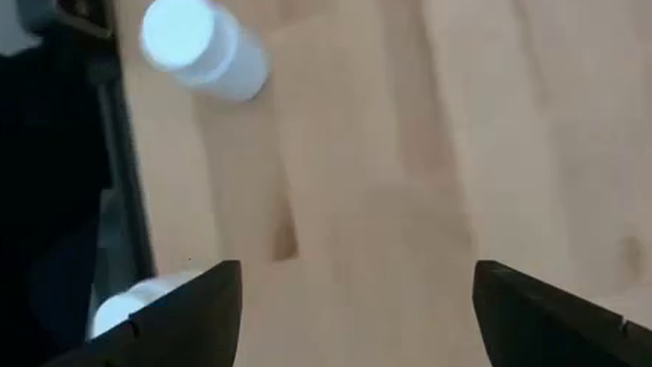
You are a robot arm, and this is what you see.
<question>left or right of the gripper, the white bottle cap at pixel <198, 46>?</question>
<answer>left</answer>
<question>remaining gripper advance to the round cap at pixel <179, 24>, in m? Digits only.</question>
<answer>0.120</answer>
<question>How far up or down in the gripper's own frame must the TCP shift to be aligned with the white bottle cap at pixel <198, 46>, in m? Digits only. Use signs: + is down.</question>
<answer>-0.045</answer>
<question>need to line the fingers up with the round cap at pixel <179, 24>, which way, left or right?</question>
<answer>left</answer>
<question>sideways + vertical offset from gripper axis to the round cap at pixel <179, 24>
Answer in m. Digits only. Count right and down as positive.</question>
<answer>(-0.066, -0.054)</answer>
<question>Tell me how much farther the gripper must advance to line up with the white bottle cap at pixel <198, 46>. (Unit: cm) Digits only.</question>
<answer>11.6</answer>
